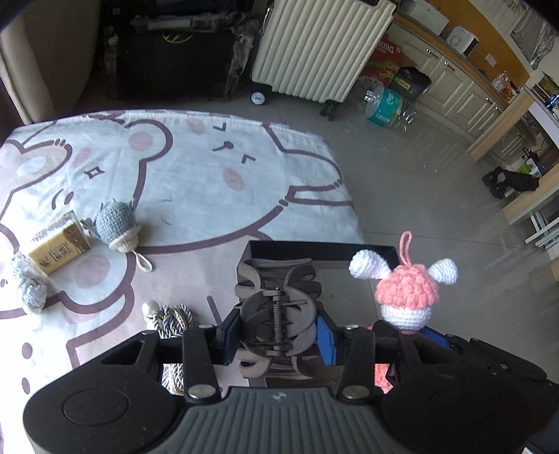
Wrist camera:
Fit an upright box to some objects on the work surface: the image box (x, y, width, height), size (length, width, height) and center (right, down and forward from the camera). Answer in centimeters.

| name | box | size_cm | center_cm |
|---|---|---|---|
| blue crochet toy | [82, 199, 71, 73] | [10.5, 5.4, 5.1] | [-17.9, 0.0, 26.5] |

